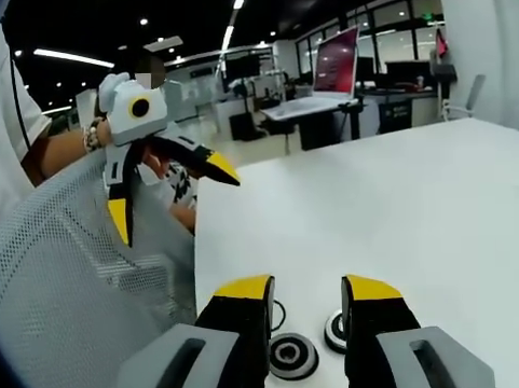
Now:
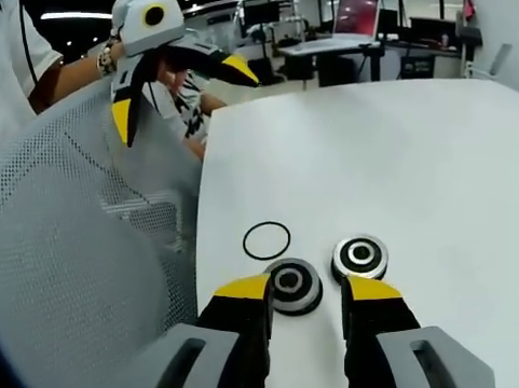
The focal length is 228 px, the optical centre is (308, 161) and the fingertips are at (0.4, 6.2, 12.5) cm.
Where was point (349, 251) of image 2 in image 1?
[339, 323]
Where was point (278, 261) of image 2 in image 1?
[277, 336]
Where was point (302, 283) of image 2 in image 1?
[300, 355]
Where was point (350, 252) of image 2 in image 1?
[340, 324]
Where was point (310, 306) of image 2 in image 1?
[307, 372]
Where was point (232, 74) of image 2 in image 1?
[217, 173]
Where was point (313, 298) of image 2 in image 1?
[310, 365]
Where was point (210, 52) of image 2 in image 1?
[194, 147]
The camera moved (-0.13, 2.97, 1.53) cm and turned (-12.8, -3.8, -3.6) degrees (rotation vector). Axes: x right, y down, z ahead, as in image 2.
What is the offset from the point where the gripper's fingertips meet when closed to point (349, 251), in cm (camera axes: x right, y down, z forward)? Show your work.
Match in image 1: (339, 323)
Lens distortion: too large to triangulate
Estimated depth ≈ 15.4 cm
Right of the camera ≈ 2.9 cm
Down from the camera ≈ 6.5 cm
From the fingertips = (right, down, depth) - fingertips = (2.9, 6.5, 15.4) - (0.4, 6.2, 12.5) = (2.5, 0.3, 2.9) cm
Is that point where the fingertips would close? no
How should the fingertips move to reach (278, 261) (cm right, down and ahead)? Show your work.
Match in image 1: (277, 336)
Lens distortion: too large to triangulate
Estimated depth ≈ 15.6 cm
Right of the camera ≈ -2.2 cm
Down from the camera ≈ 7.3 cm
From the fingertips = (right, down, depth) - fingertips = (-2.2, 7.3, 15.6) - (0.4, 6.2, 12.5) = (-2.6, 1.1, 3.1) cm
Is that point where the fingertips would close? no
